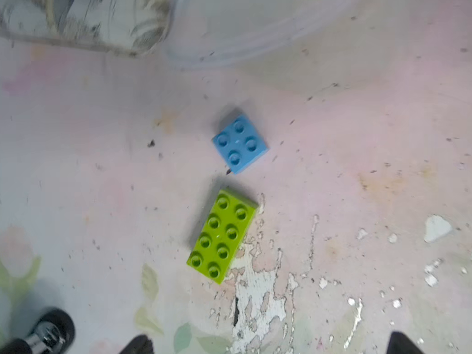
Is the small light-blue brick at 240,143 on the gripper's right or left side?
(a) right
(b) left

b

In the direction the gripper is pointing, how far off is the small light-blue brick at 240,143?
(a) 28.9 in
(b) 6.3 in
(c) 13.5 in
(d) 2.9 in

b

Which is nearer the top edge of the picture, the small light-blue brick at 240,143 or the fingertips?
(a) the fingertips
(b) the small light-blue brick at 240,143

b

